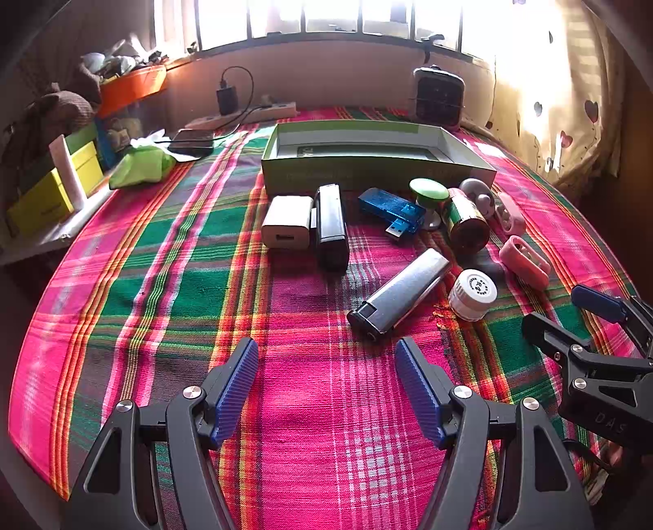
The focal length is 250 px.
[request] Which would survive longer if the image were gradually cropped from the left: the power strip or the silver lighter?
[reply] The silver lighter.
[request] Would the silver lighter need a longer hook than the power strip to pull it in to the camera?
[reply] No.
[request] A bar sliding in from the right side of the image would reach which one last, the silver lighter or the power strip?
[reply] The power strip.
